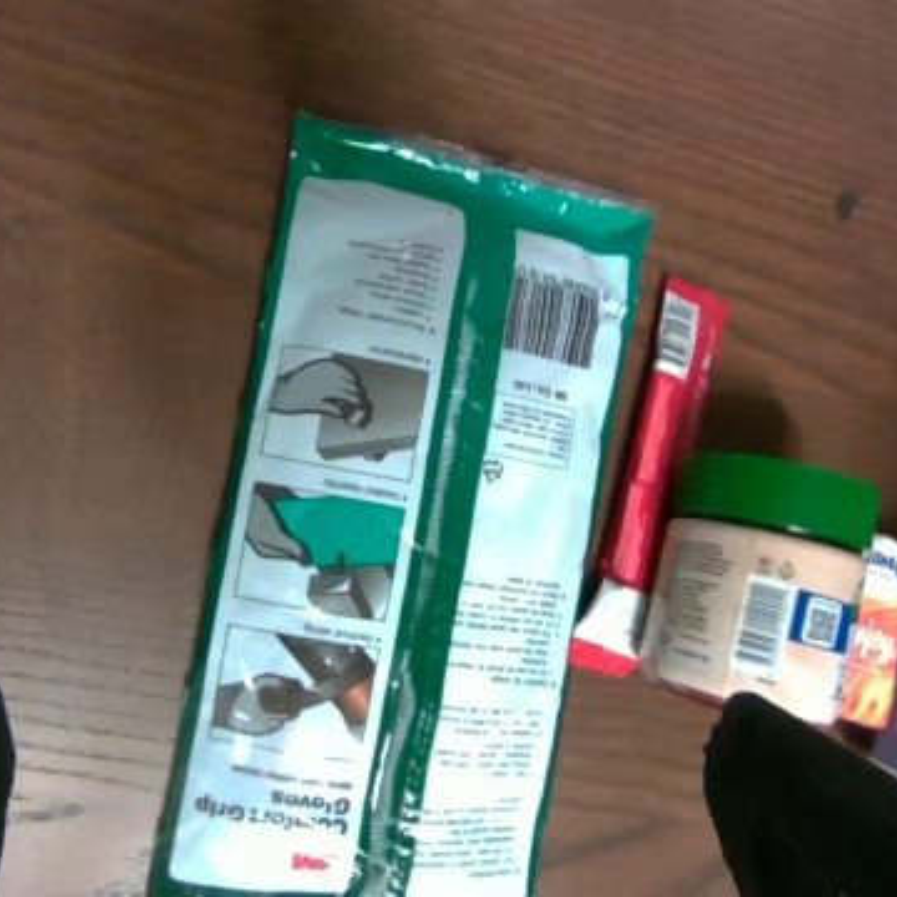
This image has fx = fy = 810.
<question>In a mirrored, selfie-style preview of this shot, which way from the packet at column 360, row 773 is the barcode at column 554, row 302: left or right?
A: left B: right</question>
<answer>A</answer>
<question>Which appears later when sweeping across the photo from left to right, the packet at column 360, row 773 or the barcode?
A: the packet B: the barcode</question>
<answer>B</answer>
<question>Suppose the image is mirrored top-to-bottom; is the packet at column 360, row 773 then positioned higher in it than the barcode?
A: yes B: no</question>
<answer>A</answer>
